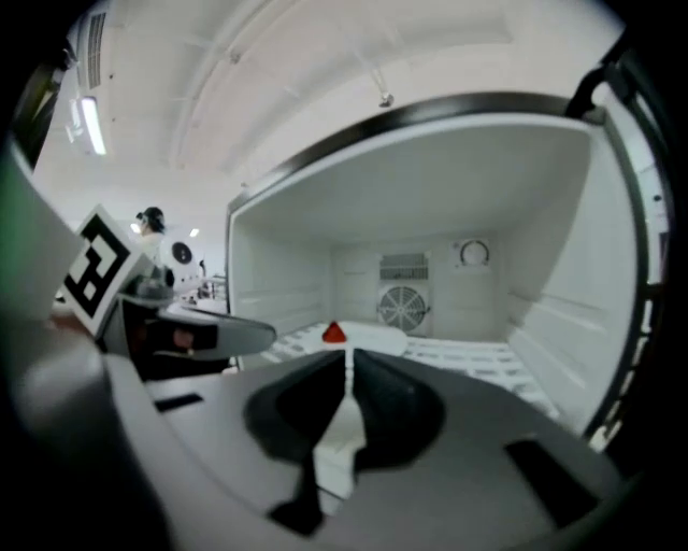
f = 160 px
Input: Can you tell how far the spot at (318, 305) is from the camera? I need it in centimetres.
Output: The spot at (318, 305) sits about 33.6 cm away.
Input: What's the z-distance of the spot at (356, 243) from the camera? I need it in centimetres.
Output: It's roughly 32.2 cm from the lens.
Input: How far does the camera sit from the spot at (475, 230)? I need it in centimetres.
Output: It's 20.5 cm away.
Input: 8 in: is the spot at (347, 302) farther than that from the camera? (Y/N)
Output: Y
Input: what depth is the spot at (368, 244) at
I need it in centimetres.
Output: It's about 31.0 cm away.
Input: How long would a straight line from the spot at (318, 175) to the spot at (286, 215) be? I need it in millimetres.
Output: Looks like 91 mm.
